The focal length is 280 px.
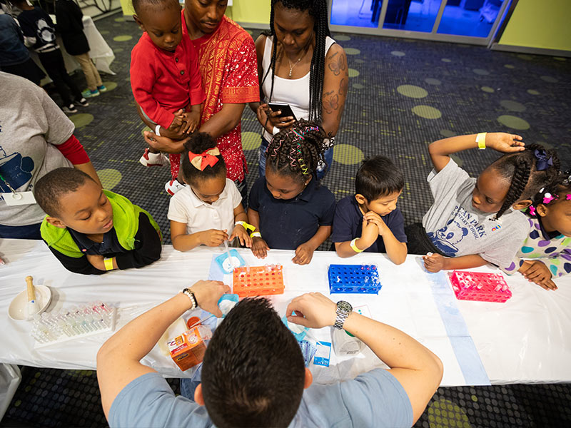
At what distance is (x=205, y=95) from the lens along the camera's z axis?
4.32ft

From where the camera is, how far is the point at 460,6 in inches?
252

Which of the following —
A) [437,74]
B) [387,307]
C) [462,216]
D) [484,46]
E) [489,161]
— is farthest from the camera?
[484,46]

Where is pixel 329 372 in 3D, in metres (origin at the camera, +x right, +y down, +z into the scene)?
(0.14, 0.51, 0.92)

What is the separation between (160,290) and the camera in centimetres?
112

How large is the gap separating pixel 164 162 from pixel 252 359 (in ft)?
4.53

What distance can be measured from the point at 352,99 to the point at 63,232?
11.5 ft

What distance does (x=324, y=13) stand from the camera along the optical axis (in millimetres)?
1323

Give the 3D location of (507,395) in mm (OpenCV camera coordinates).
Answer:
(1165, 955, 1488)

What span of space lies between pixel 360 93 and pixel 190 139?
3.24 m

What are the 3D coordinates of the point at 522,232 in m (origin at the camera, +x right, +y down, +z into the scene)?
(1.00, 0.08, 1.20)

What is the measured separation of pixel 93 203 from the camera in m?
0.99

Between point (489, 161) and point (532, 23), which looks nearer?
point (489, 161)

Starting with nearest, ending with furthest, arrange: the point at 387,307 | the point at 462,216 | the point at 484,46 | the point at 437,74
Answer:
the point at 387,307, the point at 462,216, the point at 437,74, the point at 484,46

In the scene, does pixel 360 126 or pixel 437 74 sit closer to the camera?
pixel 360 126

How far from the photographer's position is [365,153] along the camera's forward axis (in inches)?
115

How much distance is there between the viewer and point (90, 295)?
1.10 metres

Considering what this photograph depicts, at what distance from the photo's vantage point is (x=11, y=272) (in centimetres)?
115

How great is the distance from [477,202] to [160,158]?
1.60 m

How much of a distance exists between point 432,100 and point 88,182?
13.4 ft

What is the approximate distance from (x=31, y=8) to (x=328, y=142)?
11.2 ft

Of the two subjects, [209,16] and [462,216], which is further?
[462,216]

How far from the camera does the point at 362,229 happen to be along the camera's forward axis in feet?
4.16
